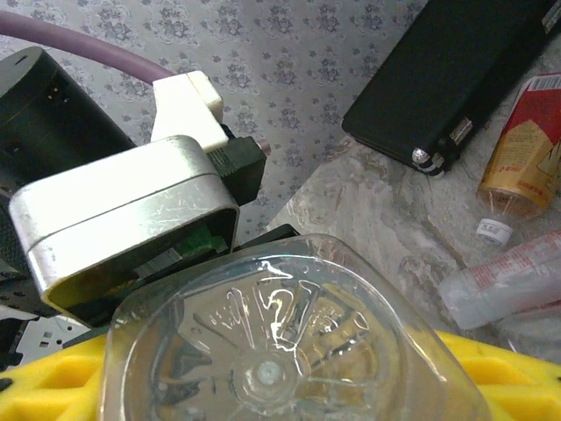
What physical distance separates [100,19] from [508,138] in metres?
0.569

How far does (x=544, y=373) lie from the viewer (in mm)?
63

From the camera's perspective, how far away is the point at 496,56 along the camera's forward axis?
41.4 cm

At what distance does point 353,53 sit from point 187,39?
30.3 centimetres

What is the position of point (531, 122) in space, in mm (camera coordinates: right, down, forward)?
(255, -90, 346)

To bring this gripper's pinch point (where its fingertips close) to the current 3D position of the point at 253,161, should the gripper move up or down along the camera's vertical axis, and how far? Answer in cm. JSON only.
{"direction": "up", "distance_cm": 4.7}

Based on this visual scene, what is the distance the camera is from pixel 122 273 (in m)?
0.078

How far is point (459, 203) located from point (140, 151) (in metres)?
0.447

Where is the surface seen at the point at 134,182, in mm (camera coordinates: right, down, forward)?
(-30, -6, 69)

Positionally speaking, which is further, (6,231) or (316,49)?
(316,49)

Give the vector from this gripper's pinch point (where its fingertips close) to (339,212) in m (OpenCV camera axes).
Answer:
(0.100, -0.032, 0.503)

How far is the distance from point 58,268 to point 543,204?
0.412 metres

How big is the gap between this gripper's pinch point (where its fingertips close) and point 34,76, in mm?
129

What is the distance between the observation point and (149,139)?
616mm

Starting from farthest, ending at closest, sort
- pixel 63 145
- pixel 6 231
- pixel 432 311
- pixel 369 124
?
pixel 369 124
pixel 432 311
pixel 6 231
pixel 63 145

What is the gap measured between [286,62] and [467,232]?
417mm

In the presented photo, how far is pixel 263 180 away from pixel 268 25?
0.964 ft

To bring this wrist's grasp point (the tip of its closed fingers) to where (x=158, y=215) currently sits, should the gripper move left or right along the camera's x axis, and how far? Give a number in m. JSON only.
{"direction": "left", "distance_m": 0.026}

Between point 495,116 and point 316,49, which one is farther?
point 316,49

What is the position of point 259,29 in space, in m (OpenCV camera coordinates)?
(-0.037, -0.306, 0.573)

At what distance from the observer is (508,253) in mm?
321

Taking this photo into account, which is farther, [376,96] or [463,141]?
[376,96]

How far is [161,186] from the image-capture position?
7.0 centimetres

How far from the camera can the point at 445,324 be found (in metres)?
0.385

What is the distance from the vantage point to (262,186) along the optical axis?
0.739 metres

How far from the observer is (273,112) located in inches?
25.91

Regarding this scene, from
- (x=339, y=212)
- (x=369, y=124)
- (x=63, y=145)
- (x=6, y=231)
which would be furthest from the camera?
(x=339, y=212)
